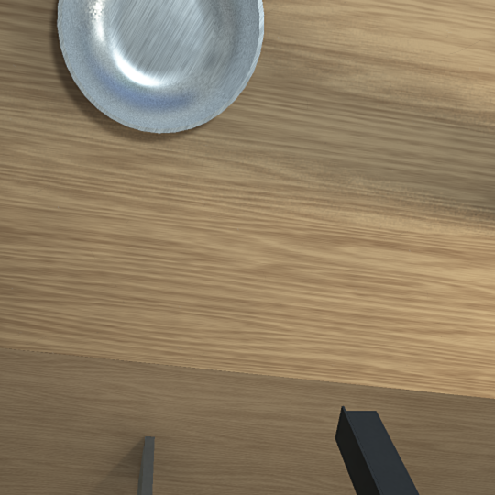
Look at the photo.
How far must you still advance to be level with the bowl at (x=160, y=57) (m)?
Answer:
0.302 m
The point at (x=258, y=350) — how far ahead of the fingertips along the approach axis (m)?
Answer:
0.309 m
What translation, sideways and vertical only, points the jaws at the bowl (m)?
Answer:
left 0.003 m and up 0.057 m
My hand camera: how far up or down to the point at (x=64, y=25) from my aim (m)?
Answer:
up 0.080 m
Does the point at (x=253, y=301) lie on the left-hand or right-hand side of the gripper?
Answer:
right
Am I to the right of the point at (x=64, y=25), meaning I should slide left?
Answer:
yes
